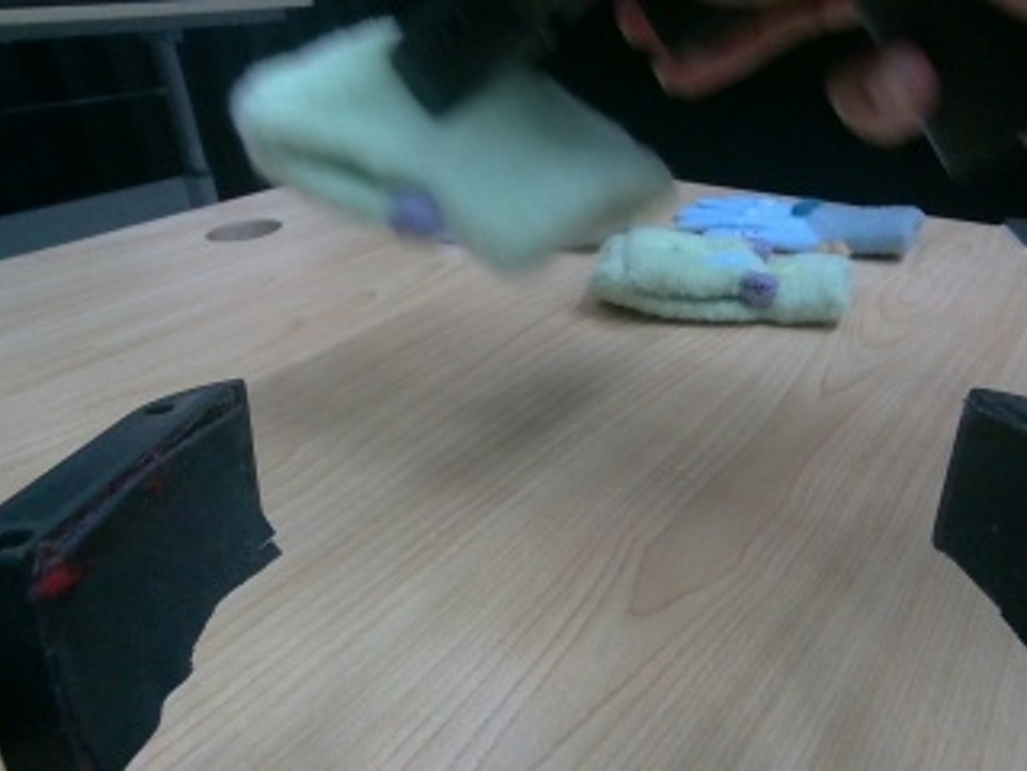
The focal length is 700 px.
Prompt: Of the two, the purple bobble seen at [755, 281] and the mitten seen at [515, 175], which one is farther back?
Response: The purple bobble is more distant.

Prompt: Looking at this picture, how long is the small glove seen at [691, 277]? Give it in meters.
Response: About 0.110 m, I think.

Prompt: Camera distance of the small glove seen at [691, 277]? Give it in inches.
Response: Approximately 11.9 in.

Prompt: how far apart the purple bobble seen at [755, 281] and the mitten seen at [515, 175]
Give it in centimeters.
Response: Best guess: 15.5 cm.

